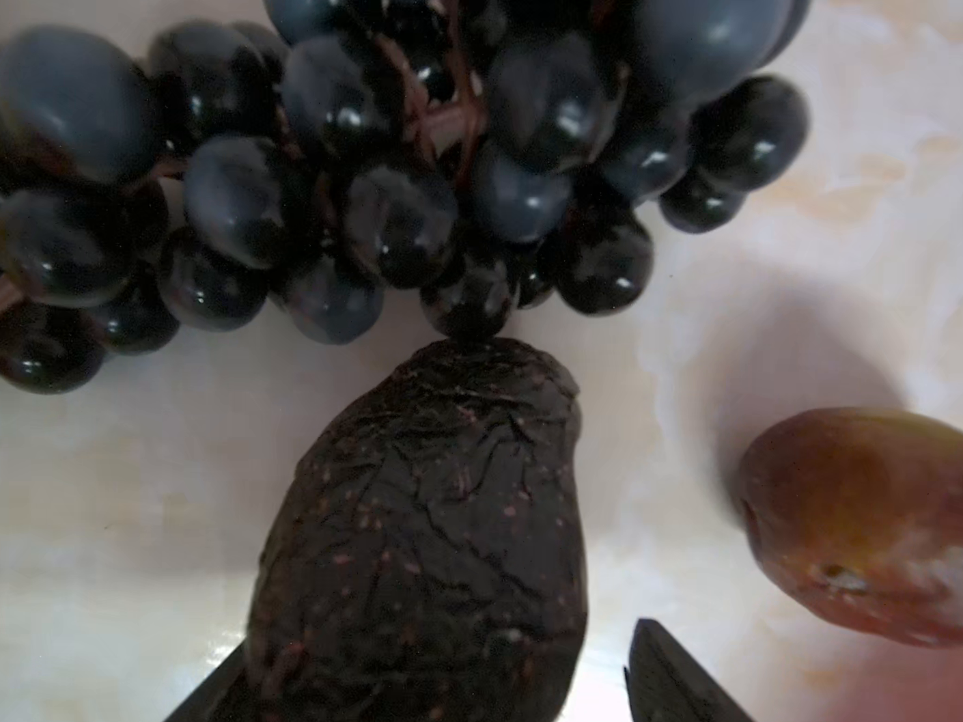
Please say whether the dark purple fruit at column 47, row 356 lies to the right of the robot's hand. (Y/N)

N

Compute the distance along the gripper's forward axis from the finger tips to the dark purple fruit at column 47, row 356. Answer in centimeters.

1.9 centimeters

